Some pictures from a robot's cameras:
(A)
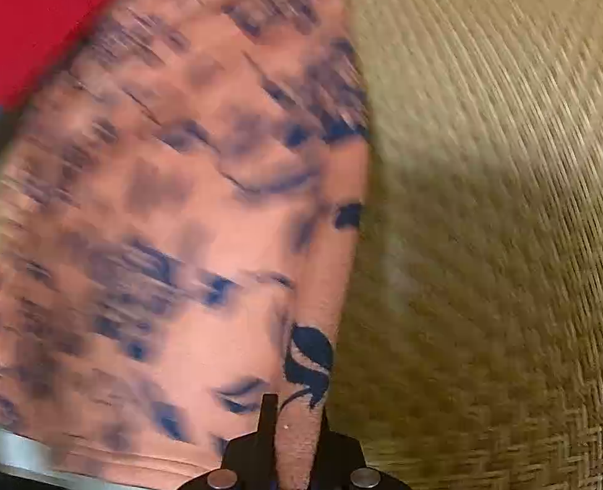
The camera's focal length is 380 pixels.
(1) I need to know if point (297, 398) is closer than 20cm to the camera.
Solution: Yes.
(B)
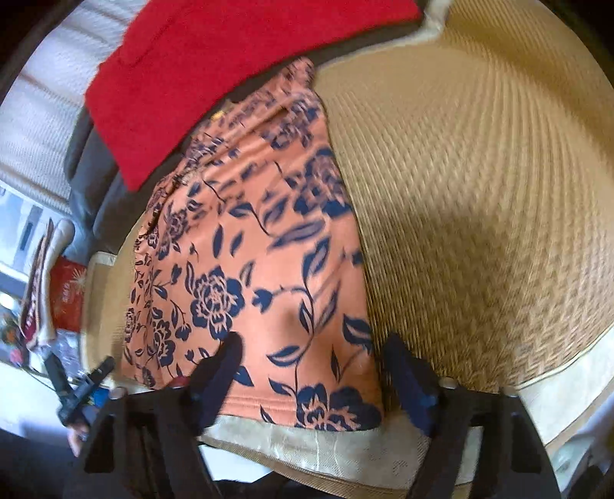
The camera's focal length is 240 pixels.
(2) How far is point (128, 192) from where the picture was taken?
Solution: 59.5cm.
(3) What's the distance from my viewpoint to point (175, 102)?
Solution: 41.0cm.
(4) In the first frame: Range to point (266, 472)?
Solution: 8.2cm.
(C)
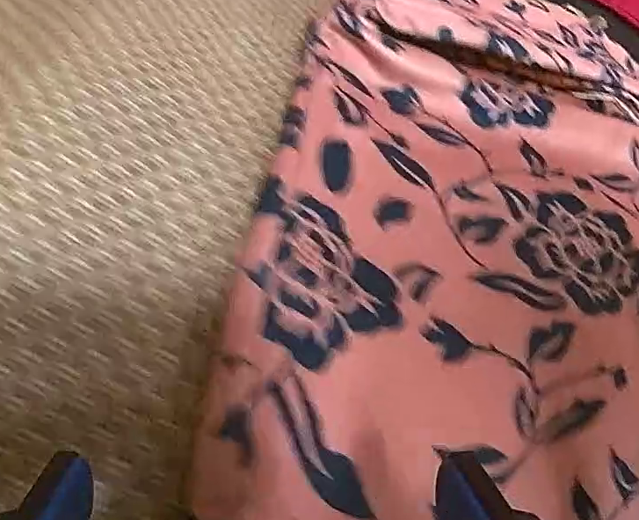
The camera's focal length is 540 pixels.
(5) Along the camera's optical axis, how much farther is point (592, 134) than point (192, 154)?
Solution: 8.1cm.
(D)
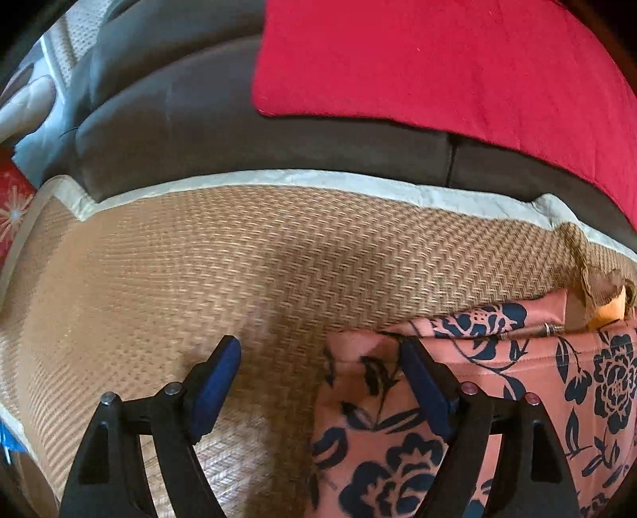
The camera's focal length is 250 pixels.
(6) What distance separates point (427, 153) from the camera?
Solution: 21.8cm.
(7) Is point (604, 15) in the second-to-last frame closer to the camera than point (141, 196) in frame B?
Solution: Yes.
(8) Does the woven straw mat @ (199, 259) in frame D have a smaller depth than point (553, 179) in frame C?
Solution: Yes.
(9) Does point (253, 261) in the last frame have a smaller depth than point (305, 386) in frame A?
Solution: No.
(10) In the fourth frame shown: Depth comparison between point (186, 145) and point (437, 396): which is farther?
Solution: Point (186, 145).
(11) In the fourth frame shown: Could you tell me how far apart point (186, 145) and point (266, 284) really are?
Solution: 22.5cm.
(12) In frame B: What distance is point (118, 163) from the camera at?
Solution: 51.8cm.
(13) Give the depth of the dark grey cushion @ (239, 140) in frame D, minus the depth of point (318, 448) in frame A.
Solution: 14.4cm.
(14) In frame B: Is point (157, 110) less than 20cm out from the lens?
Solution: No.
